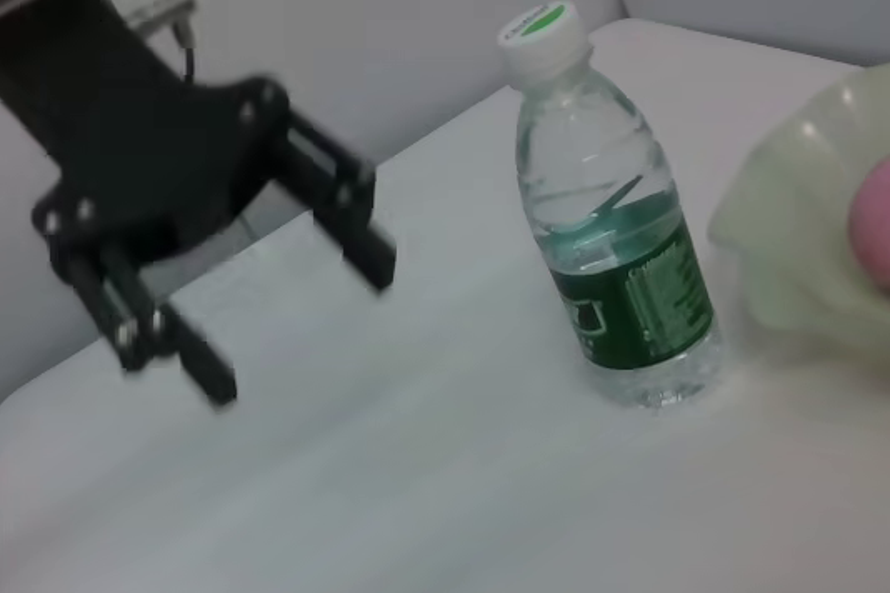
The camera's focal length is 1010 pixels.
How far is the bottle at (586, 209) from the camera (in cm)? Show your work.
Actual size ≈ 5.9 cm
Edge pixels: (532, 229), (674, 179)
Size in pixels = √((674 − 532)² + (229 − 179)²) = 151 px
Distance from the camera = focal length × actual size ÷ size in pixels = 1010 × 5.9 ÷ 151 = 39.5 cm
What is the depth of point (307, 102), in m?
0.81
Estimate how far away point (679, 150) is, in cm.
62.5
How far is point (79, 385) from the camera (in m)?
0.75
